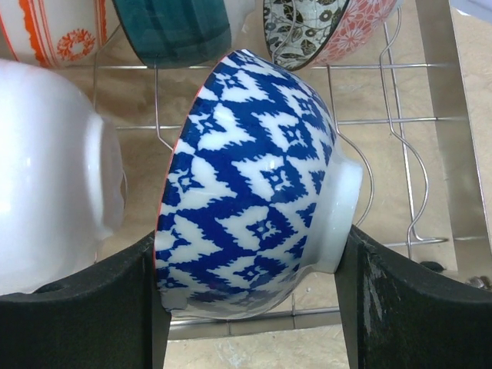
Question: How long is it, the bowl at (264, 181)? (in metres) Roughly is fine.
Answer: 0.09m

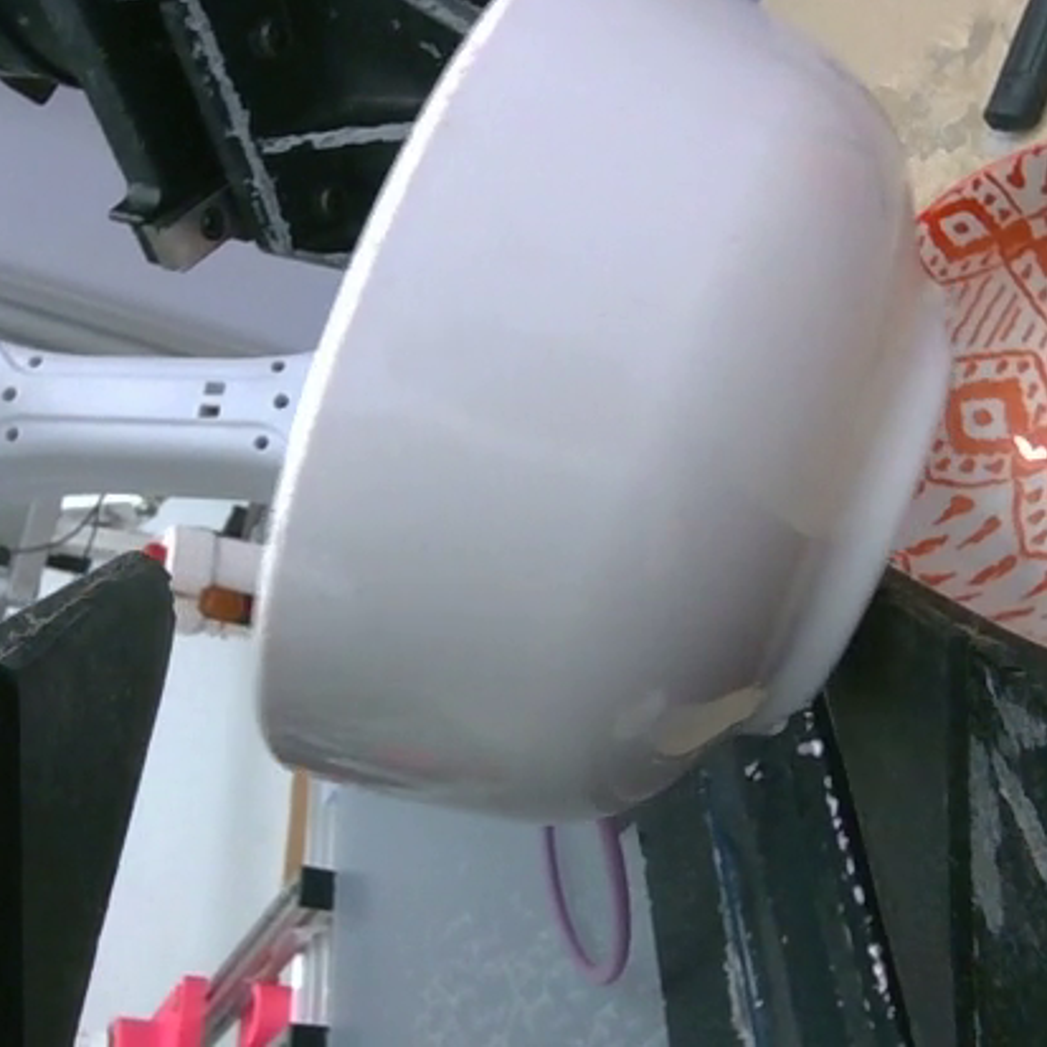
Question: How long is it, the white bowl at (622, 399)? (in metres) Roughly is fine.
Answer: 0.08m

